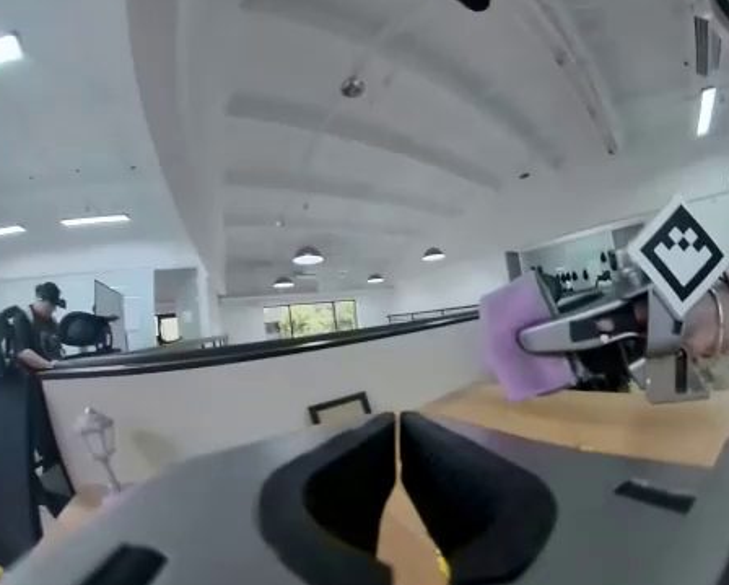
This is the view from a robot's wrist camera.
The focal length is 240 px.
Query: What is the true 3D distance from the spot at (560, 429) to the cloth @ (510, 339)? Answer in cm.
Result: 40.7 cm
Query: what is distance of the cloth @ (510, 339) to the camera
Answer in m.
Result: 0.216 m
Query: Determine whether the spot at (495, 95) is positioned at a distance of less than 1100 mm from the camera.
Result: No
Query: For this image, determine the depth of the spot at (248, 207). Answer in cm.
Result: 428.8 cm
